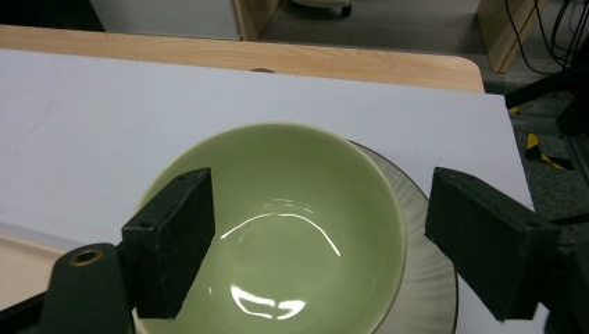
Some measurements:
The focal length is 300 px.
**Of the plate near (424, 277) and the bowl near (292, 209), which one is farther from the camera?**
The bowl.

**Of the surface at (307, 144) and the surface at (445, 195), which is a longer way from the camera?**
The surface at (307, 144).

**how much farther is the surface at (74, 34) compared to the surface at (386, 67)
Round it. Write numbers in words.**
Eleven centimetres.

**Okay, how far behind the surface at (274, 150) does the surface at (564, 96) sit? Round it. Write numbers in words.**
Eighty-eight centimetres.

